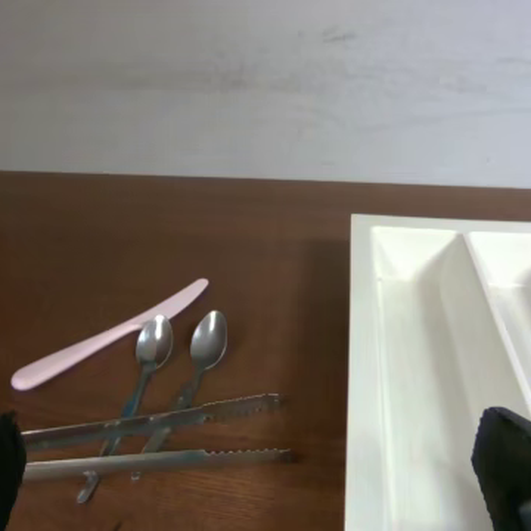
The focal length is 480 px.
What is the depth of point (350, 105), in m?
0.556
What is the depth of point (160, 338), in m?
0.362
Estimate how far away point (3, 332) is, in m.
0.388
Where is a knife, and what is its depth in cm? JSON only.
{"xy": [39, 370], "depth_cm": 34.6}
